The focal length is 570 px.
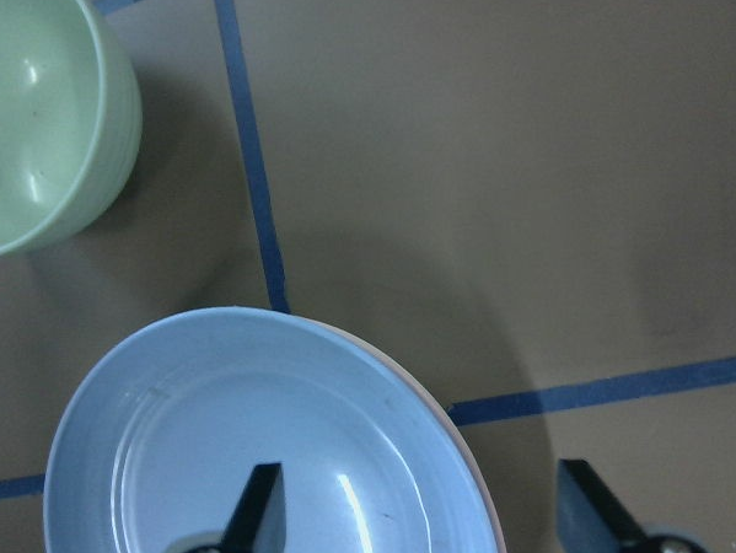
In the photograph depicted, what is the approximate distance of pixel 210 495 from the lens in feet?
0.873

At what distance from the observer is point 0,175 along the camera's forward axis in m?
0.307

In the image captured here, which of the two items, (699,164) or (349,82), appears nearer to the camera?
(699,164)

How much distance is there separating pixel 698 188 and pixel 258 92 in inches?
7.85

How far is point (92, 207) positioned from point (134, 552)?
164mm

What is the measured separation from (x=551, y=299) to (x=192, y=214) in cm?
17.6

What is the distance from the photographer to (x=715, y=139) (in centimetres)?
22.2

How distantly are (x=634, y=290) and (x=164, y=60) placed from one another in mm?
250

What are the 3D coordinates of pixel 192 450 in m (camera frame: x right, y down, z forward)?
(-0.082, 0.081, 0.267)

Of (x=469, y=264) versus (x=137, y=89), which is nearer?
(x=469, y=264)

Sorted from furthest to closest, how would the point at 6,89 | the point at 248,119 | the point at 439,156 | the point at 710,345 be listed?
the point at 6,89
the point at 248,119
the point at 439,156
the point at 710,345

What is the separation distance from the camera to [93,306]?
303 millimetres

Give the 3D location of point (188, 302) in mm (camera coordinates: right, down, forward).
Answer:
(-90, 13, 287)

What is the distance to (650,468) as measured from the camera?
22.5cm

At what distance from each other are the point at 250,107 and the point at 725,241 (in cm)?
21.7

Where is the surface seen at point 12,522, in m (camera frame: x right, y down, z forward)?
(-0.196, 0.136, 0.315)

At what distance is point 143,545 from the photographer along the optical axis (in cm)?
27.3

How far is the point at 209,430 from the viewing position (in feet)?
0.869

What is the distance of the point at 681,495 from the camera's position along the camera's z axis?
222mm

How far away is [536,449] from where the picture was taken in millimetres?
237

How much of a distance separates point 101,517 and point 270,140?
0.196 metres

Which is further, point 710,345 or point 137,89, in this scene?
point 137,89

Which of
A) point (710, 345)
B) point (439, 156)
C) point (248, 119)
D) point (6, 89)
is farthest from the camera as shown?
point (6, 89)
